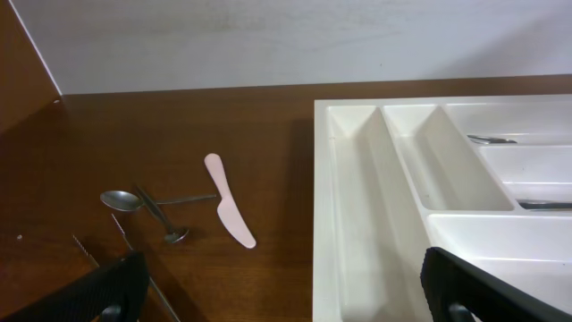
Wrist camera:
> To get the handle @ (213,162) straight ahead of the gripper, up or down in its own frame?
In gripper coordinates, the vertical direction toward the handle @ (213,162) is down.
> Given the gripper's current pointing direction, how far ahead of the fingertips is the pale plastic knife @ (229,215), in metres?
Looks like 0.192 metres.
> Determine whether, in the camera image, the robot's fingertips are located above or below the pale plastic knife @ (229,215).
In the camera image, the robot's fingertips are below the pale plastic knife @ (229,215).
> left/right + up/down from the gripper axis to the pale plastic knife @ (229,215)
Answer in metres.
Move 0.065 metres to the left and 0.123 metres down.
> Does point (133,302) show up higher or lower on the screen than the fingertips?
Point (133,302) is lower in the photo.
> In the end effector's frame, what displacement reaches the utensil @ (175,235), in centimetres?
Measured from the fingertips in the end effector's frame, the utensil @ (175,235) lies 11.7 centimetres to the left, 13.0 centimetres down and 16.6 centimetres forward.
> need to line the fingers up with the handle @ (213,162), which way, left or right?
Left, no doubt.
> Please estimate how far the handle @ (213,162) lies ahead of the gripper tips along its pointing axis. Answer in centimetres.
Around 29.0 centimetres to go.
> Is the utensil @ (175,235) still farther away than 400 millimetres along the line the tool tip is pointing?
nope
